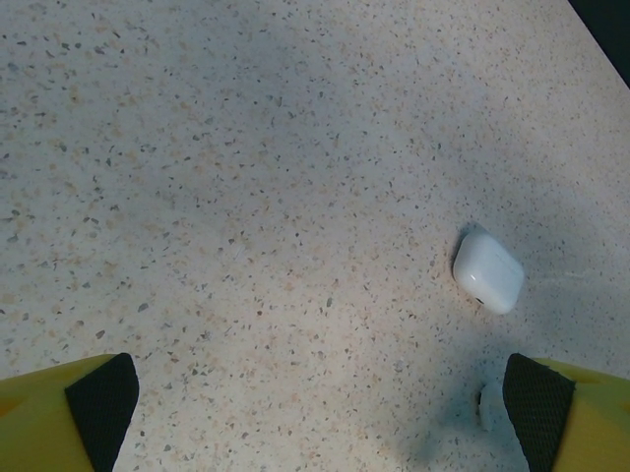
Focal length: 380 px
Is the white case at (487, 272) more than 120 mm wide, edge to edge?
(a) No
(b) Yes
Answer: (a) No
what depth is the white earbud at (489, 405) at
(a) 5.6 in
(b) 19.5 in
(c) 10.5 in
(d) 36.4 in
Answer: (c) 10.5 in
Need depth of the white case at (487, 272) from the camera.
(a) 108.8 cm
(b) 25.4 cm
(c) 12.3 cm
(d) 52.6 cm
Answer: (b) 25.4 cm
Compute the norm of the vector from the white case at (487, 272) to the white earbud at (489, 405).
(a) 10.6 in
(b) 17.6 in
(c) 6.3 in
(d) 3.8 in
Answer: (d) 3.8 in
